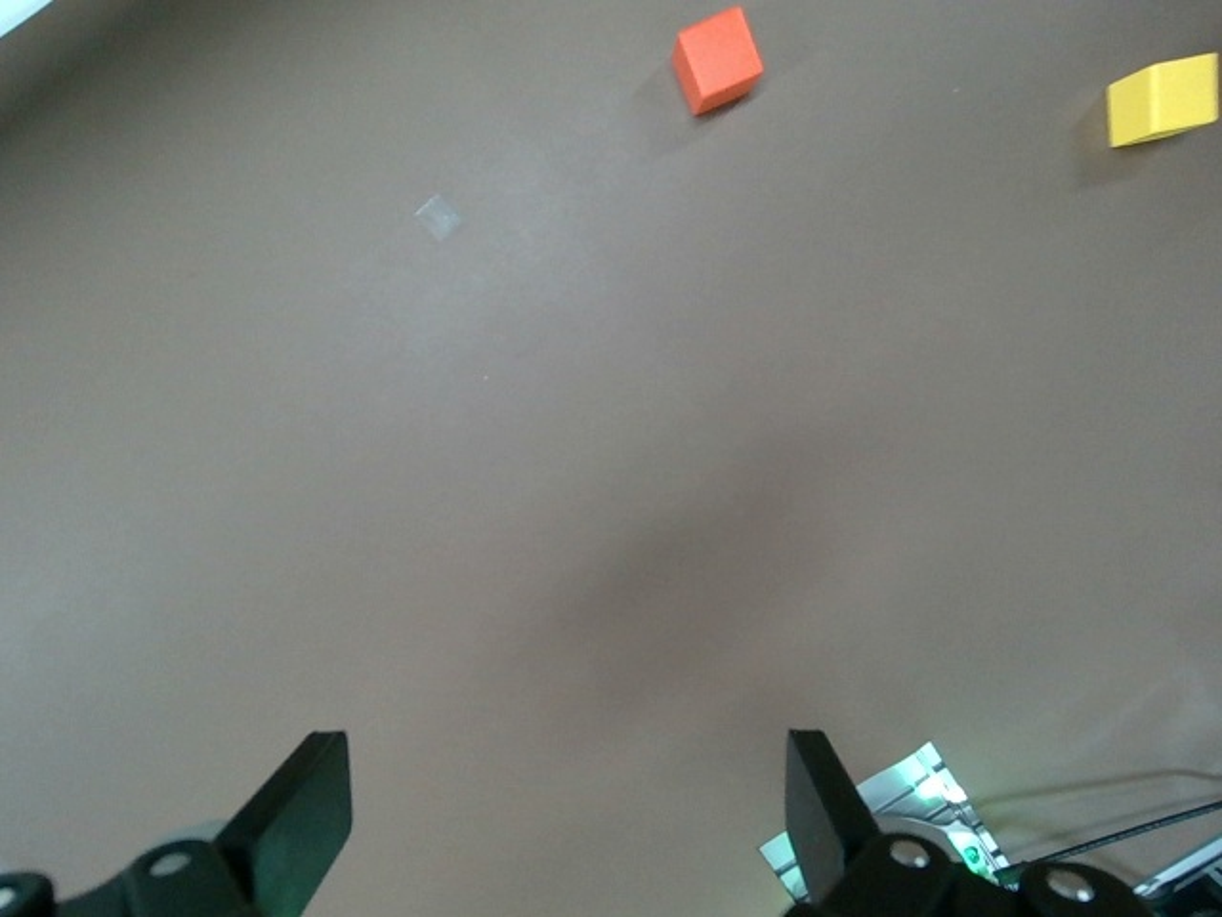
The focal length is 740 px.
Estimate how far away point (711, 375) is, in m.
0.63
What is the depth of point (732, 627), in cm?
67.2
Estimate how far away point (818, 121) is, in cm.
59.1
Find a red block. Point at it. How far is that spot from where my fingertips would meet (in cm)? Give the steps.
Where the fingertips would meet: at (570, 746), depth: about 16.4 cm
Red block: at (715, 58), depth: about 53.5 cm
Forward = object depth - fingertip depth = 53.5 - 16.4 = 37.1 cm
Right of the fingertips: about 8.2 cm
Down from the fingertips: about -36.0 cm
Total distance = sqrt(forward^2 + right^2 + down^2) = sqrt(37.1^2 + 8.2^2 + (-36.0)^2) = 52.3 cm
